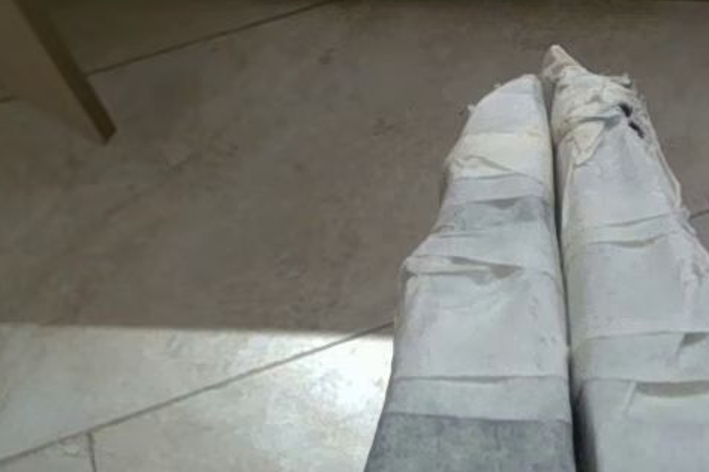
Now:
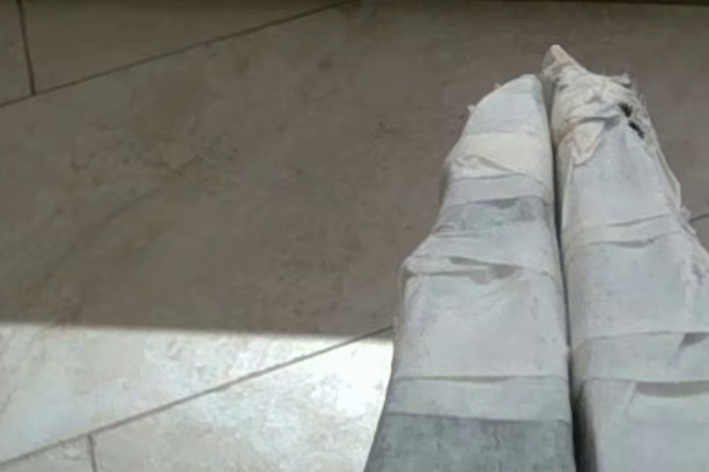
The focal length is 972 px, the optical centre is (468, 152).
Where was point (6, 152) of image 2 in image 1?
[5, 148]
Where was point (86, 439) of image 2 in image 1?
[85, 436]
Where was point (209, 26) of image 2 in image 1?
[207, 22]
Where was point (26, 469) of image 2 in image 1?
[25, 467]
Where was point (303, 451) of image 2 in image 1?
[303, 448]
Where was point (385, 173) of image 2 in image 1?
[385, 169]
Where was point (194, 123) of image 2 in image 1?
[193, 119]
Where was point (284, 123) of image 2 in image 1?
[283, 119]
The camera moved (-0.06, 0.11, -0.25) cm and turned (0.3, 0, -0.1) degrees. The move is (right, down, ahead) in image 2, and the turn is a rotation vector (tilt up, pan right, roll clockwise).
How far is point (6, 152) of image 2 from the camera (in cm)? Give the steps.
Same point in image 1: (5, 148)
Lens distortion: small
Corrected for the turn = (5, 148) rotated by (-0.3, 0, 0.1) degrees = (5, 152)
Disparity in x = 5 - 6 = -1 px, too small to triangulate
Depth: about 86.7 cm
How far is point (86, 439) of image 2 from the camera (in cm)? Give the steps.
Same point in image 1: (85, 436)
Lens distortion: small
Corrected for the turn = (85, 436) rotated by (-0.3, 0, 0.1) degrees = (84, 441)
Disparity in x = 84 - 86 = -2 px, too small to triangulate
Depth: about 72.6 cm
